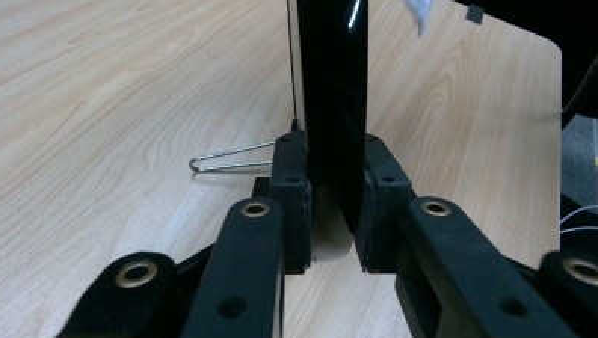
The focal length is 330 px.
Input: Tell me the distance from the viewpoint to the spot at 541,216. Reply in plain English.
Output: The estimated depth of the spot at 541,216 from the camera is 24.8 centimetres.
Input: Tell me the distance from the viewpoint to the spot at 337,26. Reply in plain English.
Output: The estimated depth of the spot at 337,26 from the camera is 7.0 centimetres.
Input: Tell me the distance from the viewpoint to the spot at 94,36. Reply in plain English.
Output: The estimated depth of the spot at 94,36 from the camera is 28.9 centimetres.
